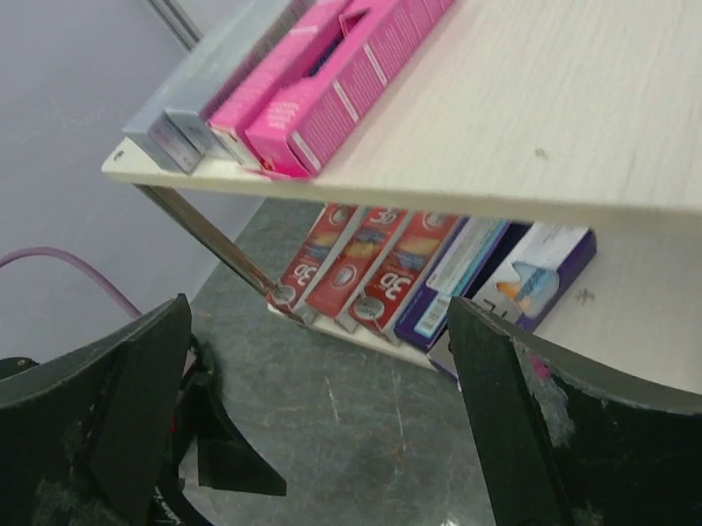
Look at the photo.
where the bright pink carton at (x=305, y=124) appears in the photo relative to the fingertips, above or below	above
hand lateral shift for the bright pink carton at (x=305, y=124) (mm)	left by 7
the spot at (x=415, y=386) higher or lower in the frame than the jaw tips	lower
